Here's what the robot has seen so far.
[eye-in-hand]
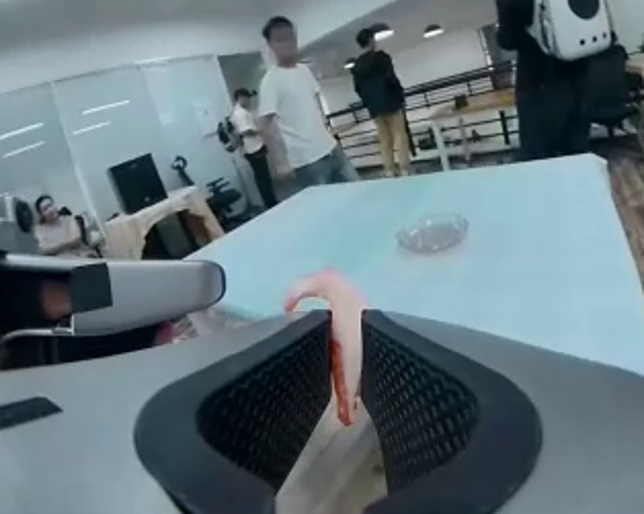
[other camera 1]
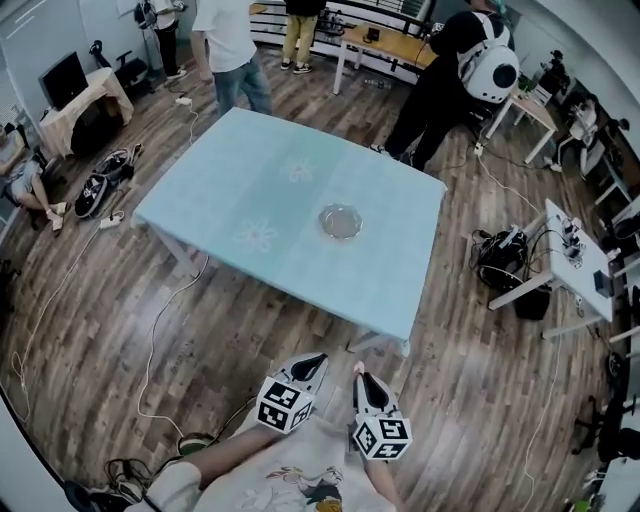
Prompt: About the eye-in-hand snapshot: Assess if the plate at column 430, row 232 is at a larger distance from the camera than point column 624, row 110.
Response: no

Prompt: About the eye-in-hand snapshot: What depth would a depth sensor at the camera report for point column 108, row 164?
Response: 2.93 m

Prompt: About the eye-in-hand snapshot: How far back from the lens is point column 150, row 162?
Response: 2.61 m

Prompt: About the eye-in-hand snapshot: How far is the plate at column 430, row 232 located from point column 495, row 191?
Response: 0.25 m

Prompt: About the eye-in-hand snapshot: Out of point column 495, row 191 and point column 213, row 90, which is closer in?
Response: point column 495, row 191

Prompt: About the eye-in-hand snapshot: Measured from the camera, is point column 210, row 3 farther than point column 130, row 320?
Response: yes

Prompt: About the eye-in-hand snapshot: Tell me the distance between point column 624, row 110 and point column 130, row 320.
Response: 3.32 m

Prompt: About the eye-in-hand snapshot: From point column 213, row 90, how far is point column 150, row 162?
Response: 1.61 m

